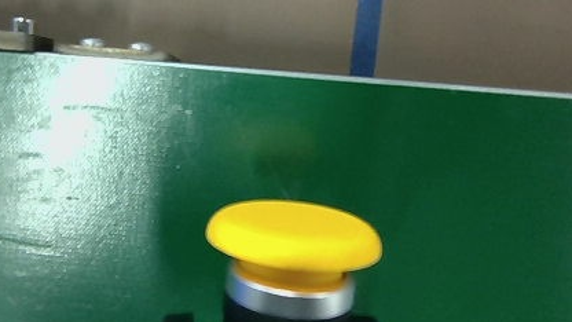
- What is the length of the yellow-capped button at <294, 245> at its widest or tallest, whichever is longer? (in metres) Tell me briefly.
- End to end, the yellow-capped button at <294, 245> spans about 0.040 m.
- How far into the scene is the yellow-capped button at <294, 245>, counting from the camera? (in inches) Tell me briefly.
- In camera coordinates, the yellow-capped button at <294, 245> has a depth of 5.5 in.
